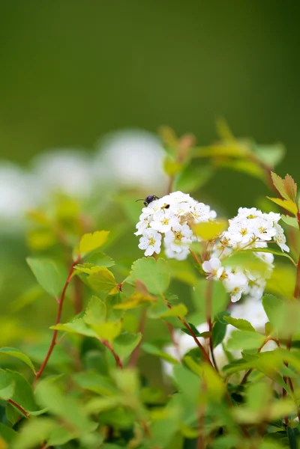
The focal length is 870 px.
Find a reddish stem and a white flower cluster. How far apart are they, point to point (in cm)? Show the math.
Reddish stem: at (56, 321), depth ~ 27.9 cm
White flower cluster: at (245, 239), depth ~ 26.1 cm
Gap in the image plane ~ 6.4 cm
Depth gap = 27.9 - 26.1 = 1.8 cm
Total distance = sqrt(gap in the image plane**2 + depth gap**2) = sqrt(6.4**2 + 1.8**2) = 6.6 cm
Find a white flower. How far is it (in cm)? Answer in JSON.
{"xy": [178, 236], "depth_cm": 26.4}
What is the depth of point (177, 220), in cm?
26.4
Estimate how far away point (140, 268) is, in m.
0.253
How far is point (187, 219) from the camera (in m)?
0.270
